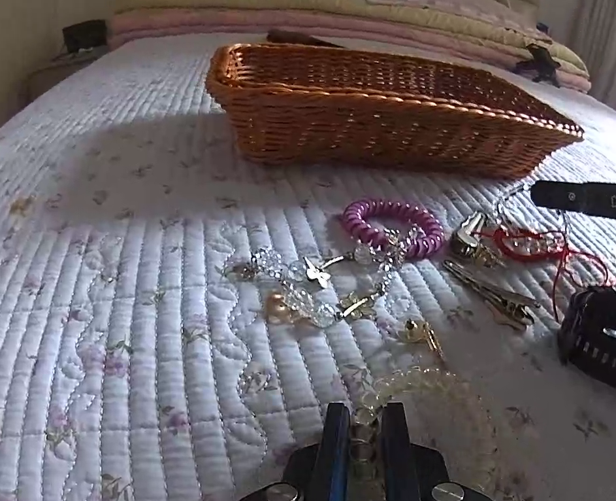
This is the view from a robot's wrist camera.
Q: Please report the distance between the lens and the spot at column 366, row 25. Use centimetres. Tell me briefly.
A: 111.2 cm from the camera.
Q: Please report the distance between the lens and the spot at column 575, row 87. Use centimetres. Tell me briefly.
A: 126.6 cm from the camera.
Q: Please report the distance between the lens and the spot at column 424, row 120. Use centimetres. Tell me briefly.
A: 24.4 cm from the camera.
